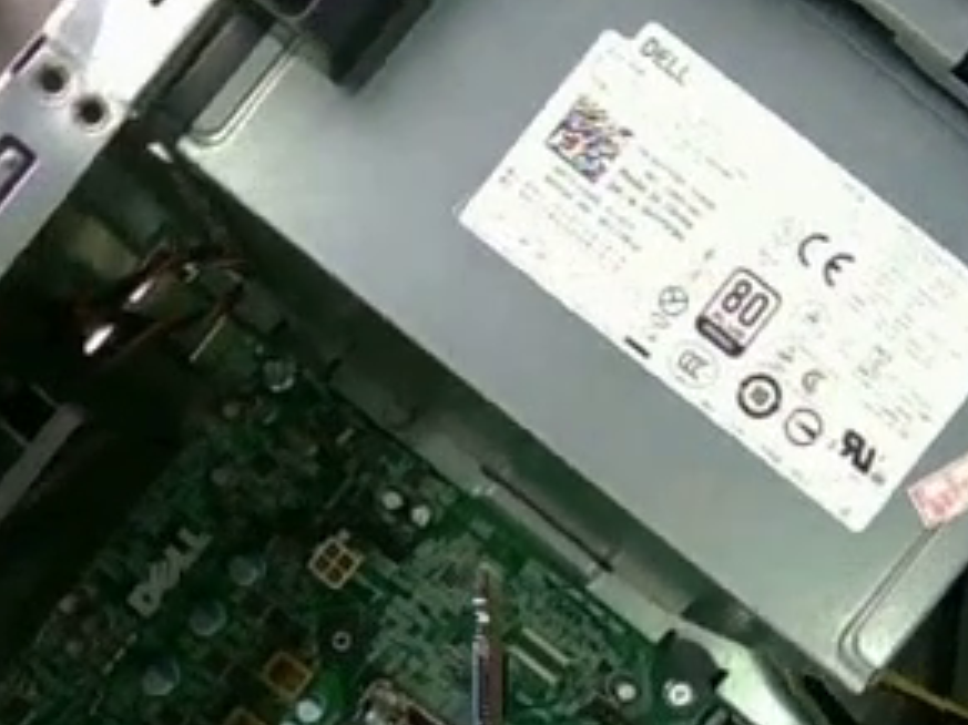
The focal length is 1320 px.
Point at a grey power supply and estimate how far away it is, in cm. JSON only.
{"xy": [746, 320], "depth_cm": 19.9}
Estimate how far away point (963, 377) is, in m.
0.20
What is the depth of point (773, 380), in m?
0.20
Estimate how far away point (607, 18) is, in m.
0.20
